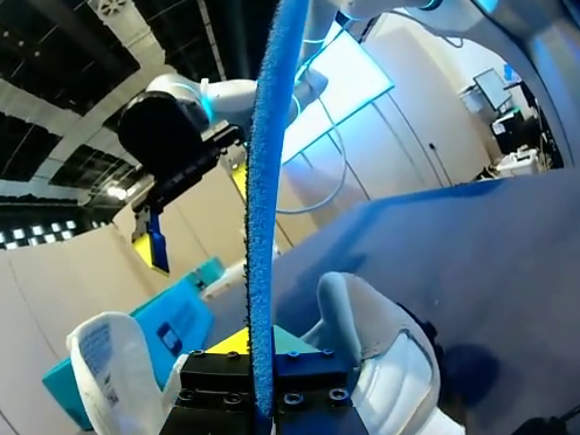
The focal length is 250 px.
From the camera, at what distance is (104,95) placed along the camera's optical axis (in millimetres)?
3331

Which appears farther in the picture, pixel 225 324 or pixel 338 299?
pixel 225 324

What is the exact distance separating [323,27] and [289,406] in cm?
62.8

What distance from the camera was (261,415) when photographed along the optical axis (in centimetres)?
6.4

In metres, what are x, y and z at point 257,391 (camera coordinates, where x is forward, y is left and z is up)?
(0.065, 0.009, -0.056)

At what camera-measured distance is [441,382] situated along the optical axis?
0.120 metres

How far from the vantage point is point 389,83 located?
1329 mm

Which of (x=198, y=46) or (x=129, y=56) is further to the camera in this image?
(x=198, y=46)

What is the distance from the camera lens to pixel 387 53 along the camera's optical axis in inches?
78.86

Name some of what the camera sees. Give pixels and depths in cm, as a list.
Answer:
- shoe [389, 356]: 7.8 cm
- insole [264, 180]: 5.8 cm

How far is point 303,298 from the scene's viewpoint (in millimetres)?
425

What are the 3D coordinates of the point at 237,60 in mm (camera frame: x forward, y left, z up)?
(4568, 1041, 3486)

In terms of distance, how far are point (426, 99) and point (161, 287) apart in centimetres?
335.7

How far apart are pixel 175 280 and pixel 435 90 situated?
3.347 metres

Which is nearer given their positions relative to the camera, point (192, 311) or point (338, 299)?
point (338, 299)

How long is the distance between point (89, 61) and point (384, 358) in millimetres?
4892

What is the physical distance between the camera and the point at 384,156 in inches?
81.92

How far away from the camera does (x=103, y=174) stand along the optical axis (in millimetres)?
5115
